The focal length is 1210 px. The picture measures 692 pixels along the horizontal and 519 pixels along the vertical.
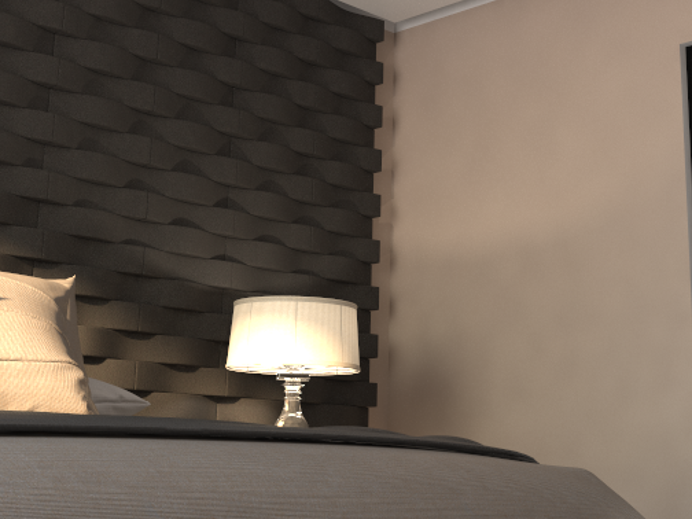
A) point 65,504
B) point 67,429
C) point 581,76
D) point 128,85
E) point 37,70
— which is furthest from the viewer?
point 581,76

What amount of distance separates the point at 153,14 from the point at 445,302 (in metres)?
1.68

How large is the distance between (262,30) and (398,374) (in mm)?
1559

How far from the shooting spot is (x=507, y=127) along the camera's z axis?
16.2ft

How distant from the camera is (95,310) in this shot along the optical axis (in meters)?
4.17

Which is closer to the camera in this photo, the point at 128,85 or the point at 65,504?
the point at 65,504

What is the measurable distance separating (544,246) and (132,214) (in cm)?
159

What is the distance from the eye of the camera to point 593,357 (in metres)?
4.49

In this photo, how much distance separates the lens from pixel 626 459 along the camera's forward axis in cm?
434

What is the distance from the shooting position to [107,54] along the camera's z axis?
4.26 m

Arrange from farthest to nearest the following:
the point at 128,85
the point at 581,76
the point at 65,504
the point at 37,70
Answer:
1. the point at 581,76
2. the point at 128,85
3. the point at 37,70
4. the point at 65,504

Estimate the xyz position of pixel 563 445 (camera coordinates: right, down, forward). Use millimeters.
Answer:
(808, 686, 4538)

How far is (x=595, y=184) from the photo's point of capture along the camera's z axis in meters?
4.58

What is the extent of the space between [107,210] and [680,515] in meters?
2.22

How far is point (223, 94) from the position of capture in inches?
184

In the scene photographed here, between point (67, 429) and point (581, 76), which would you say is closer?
point (67, 429)

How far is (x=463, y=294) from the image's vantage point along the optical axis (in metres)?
4.99

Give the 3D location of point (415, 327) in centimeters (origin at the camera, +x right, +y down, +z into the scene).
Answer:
(29, 28, 516)

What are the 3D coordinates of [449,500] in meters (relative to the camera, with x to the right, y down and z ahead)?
(0.18, 0.41, 2.09)

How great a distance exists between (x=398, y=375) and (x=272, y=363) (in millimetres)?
1283

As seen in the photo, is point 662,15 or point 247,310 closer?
point 247,310

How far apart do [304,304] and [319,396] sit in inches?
34.3

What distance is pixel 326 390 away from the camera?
16.0ft
